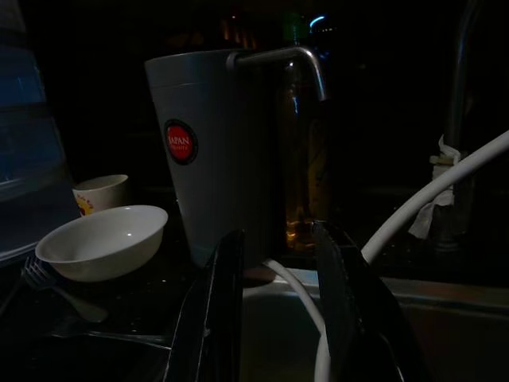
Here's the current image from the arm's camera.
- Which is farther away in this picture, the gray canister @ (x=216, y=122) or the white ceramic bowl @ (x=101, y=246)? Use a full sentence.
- Of the gray canister @ (x=216, y=122) and the white ceramic bowl @ (x=101, y=246), the more remote from the camera is the white ceramic bowl.
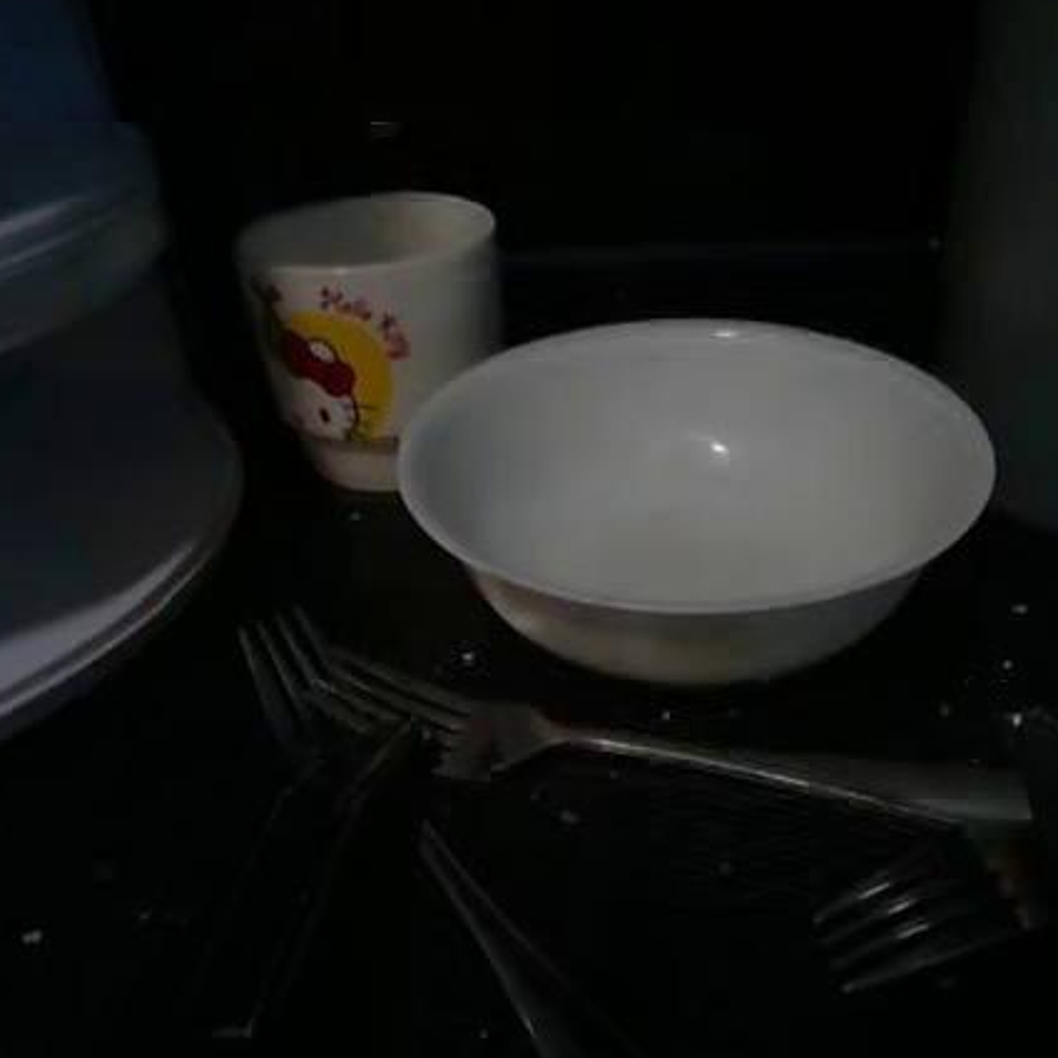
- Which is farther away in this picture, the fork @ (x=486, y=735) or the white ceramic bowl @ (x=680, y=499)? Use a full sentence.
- Of the fork @ (x=486, y=735) and the white ceramic bowl @ (x=680, y=499), the more remote from the camera is the white ceramic bowl.
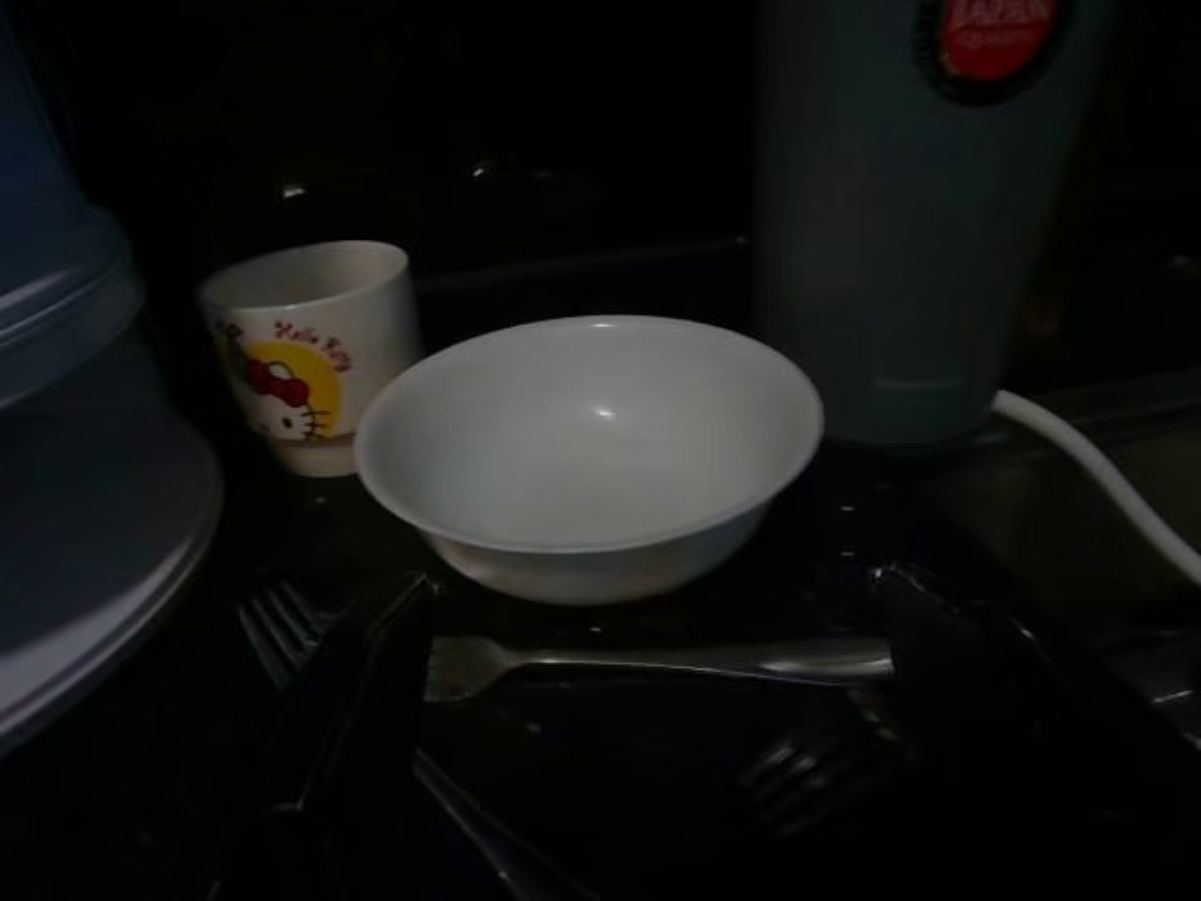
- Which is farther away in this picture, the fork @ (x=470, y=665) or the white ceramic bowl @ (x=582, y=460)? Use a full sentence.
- Of the fork @ (x=470, y=665) and the white ceramic bowl @ (x=582, y=460), the more remote from the camera is the white ceramic bowl.
